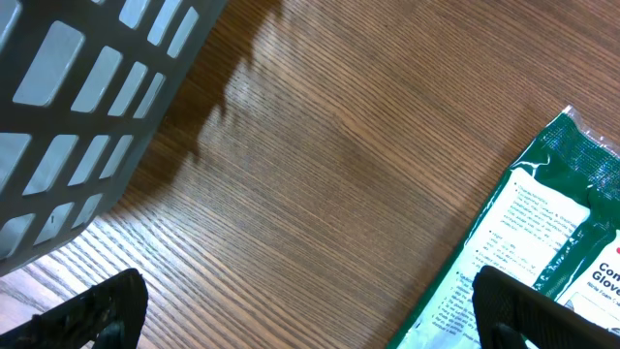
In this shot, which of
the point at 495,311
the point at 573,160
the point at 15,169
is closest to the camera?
the point at 495,311

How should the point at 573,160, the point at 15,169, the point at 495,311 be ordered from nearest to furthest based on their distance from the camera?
the point at 495,311 < the point at 15,169 < the point at 573,160

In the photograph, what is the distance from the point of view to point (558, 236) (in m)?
0.20

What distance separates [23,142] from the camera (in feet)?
0.37

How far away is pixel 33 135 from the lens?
116mm

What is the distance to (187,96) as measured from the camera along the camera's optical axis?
0.690 feet

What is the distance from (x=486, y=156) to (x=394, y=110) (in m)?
0.07

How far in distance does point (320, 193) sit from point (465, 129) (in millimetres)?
104

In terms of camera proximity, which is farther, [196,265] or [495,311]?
[196,265]

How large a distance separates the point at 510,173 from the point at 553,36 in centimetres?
9.2

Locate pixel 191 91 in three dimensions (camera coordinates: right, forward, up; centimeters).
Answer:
(-8.1, 21.0, 5.6)

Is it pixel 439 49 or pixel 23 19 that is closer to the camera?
pixel 23 19

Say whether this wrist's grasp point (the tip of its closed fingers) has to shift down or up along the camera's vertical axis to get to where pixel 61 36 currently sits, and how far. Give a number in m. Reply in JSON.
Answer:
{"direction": "up", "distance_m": 0.080}

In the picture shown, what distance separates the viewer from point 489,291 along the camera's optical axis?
84 millimetres

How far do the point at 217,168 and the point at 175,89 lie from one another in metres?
0.06

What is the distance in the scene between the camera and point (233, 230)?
0.704 ft

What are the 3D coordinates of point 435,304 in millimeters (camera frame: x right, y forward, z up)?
(79, 200, -83)

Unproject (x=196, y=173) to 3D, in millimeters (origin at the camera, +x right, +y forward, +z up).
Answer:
(-78, 213, 1)

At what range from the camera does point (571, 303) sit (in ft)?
0.65

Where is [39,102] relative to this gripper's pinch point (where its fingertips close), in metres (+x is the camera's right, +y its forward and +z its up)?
(-0.096, 0.015, 0.059)

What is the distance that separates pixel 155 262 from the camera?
21.8 centimetres

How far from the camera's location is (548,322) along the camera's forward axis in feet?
0.22

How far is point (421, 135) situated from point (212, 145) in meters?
0.14

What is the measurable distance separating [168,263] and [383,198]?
0.15 meters

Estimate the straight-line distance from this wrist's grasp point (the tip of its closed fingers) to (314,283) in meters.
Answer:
0.13

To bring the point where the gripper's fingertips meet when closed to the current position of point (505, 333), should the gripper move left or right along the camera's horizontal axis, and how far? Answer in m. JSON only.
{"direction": "right", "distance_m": 0.049}
